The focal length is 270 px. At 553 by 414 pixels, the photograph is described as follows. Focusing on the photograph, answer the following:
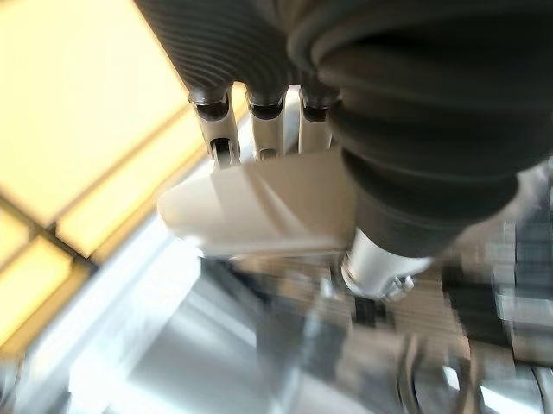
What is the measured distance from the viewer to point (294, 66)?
0.081 meters

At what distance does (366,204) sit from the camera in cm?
7.7

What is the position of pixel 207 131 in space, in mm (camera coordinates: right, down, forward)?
(-36, -44, 132)

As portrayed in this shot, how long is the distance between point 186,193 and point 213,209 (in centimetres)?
2.2

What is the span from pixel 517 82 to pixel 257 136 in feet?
0.412

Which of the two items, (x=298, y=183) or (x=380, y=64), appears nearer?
(x=380, y=64)

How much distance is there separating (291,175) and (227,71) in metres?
0.045

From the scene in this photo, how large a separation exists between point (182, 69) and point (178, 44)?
0.011m

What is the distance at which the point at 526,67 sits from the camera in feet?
0.142

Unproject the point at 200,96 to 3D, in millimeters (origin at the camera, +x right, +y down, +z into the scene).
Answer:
(-31, -48, 103)

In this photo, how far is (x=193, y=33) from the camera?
7.3cm

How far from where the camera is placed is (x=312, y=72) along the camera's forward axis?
0.216 ft

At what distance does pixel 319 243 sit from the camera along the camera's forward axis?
112 millimetres

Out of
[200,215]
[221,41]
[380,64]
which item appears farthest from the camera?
[200,215]

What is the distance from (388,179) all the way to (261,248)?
0.248 feet

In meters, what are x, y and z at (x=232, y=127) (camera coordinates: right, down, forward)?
(-0.025, -0.048, 0.135)

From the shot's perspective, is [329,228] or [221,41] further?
[329,228]

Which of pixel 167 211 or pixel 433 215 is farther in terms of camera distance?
pixel 167 211

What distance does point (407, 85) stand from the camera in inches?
2.00

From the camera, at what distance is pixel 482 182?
2.37 inches

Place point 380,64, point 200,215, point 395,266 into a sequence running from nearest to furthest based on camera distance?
point 380,64, point 395,266, point 200,215

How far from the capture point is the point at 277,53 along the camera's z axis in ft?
0.253

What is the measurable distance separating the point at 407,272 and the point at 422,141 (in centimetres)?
7.0
